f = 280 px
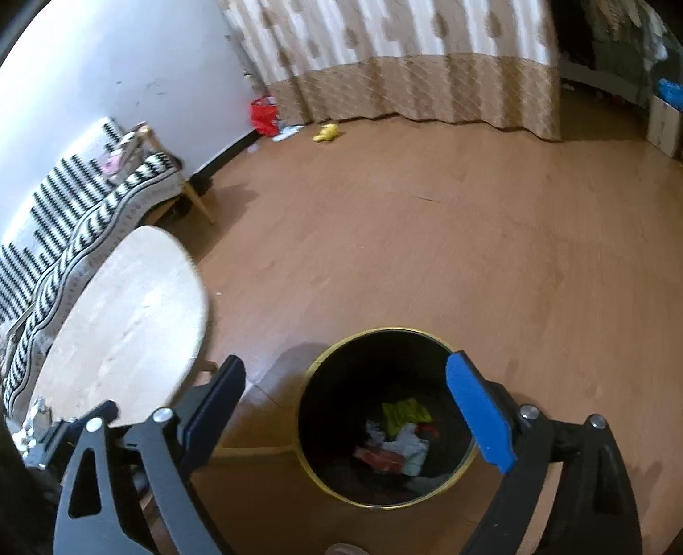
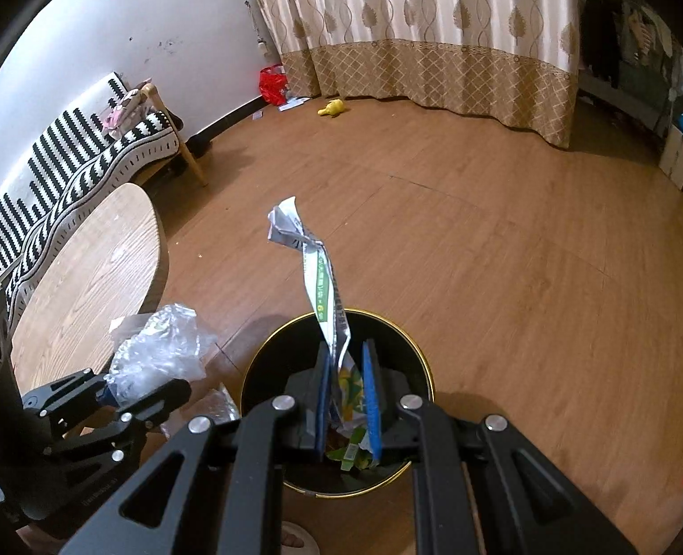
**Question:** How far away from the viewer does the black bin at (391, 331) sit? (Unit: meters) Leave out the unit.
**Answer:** 0.336

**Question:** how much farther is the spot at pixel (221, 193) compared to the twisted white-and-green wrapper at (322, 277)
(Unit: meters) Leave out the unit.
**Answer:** 1.025

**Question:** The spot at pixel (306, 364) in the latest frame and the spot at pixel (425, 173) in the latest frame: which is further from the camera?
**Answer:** spot at pixel (425, 173) in the latest frame

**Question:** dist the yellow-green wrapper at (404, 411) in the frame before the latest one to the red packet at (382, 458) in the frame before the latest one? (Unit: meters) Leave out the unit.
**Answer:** 0.106

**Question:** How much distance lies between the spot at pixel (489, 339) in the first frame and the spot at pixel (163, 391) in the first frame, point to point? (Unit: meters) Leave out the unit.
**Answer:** 0.609

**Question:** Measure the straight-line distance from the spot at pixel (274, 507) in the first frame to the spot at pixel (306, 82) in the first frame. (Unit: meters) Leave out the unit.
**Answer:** 2.152

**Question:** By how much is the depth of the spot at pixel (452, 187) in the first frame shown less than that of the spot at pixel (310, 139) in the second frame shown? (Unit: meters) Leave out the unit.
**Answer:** 0.362

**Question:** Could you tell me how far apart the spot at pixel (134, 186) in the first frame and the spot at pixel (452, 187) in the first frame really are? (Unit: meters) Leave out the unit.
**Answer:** 1.287

